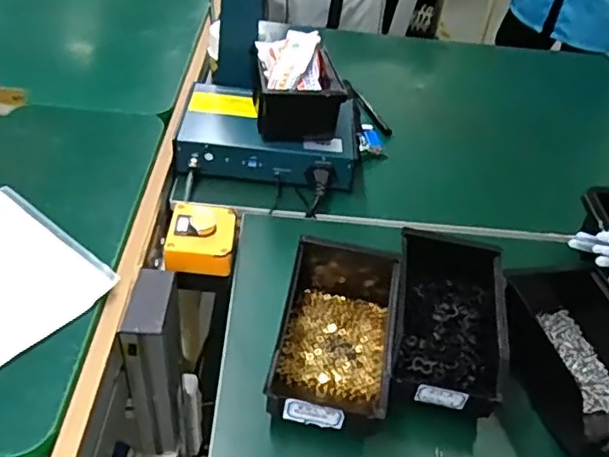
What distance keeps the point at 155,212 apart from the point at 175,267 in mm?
82

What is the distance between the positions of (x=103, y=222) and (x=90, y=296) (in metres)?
0.104

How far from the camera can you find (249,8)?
0.829 metres

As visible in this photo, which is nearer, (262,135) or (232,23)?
(262,135)

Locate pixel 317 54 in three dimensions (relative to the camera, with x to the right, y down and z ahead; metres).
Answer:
(0.017, -0.233, 0.786)

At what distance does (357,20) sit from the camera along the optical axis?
1.518m

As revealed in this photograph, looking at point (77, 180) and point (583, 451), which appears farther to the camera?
point (77, 180)

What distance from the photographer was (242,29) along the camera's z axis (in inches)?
33.20

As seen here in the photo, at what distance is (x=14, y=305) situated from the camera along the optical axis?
53.3cm

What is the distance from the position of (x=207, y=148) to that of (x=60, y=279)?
25.3 cm

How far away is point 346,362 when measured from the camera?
569mm

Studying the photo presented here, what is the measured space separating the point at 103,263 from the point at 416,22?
1.857 m

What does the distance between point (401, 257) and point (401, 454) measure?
181 millimetres

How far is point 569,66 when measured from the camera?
3.339 ft

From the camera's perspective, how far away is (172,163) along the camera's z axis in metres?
0.740

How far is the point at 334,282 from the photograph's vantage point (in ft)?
2.065

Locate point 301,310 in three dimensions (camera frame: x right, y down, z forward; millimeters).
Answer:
(-3, 85, 607)

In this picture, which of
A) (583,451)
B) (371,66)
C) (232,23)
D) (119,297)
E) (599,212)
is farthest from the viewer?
(371,66)

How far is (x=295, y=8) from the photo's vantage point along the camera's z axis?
146.1cm

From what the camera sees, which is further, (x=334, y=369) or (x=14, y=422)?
(x=334, y=369)

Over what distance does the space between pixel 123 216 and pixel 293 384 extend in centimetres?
26.0

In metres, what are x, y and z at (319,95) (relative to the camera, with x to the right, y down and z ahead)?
(0.018, -0.159, 0.699)

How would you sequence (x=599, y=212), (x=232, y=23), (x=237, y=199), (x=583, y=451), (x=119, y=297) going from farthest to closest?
(x=232, y=23)
(x=237, y=199)
(x=599, y=212)
(x=119, y=297)
(x=583, y=451)
